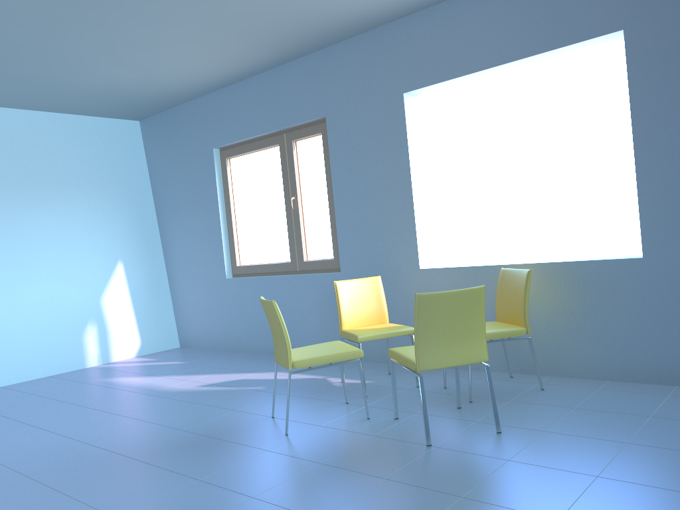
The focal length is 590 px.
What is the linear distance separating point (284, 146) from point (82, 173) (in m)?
2.24

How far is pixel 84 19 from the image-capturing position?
12.1ft

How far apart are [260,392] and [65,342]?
2.52 m

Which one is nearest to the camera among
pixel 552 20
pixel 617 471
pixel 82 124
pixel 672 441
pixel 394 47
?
pixel 617 471

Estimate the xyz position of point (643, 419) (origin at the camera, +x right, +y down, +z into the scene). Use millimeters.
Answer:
(1422, 769, 2756)

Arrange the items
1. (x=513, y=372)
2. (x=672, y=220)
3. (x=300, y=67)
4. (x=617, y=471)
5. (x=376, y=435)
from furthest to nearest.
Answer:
(x=300, y=67) > (x=513, y=372) > (x=672, y=220) > (x=376, y=435) > (x=617, y=471)

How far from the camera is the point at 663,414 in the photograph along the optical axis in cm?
279

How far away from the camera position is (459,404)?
319cm

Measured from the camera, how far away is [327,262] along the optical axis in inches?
193

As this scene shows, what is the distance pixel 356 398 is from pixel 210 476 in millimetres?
1238

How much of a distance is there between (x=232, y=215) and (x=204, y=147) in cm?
74

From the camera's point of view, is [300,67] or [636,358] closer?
[636,358]

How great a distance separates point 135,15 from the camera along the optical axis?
3.70 metres

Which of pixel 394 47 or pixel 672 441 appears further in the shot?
pixel 394 47

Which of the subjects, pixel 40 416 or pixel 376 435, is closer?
pixel 376 435

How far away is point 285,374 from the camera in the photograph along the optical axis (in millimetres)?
4485

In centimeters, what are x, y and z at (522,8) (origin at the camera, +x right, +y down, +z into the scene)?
(112, -151, 361)

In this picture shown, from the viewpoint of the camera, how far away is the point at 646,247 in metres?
3.26

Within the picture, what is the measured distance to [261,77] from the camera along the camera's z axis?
17.0 feet

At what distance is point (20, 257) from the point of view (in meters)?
5.31

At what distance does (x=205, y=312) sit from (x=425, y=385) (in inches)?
116

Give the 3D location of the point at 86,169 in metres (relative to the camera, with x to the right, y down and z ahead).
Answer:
(-2.55, -0.86, 5.93)

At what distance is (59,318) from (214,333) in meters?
1.43
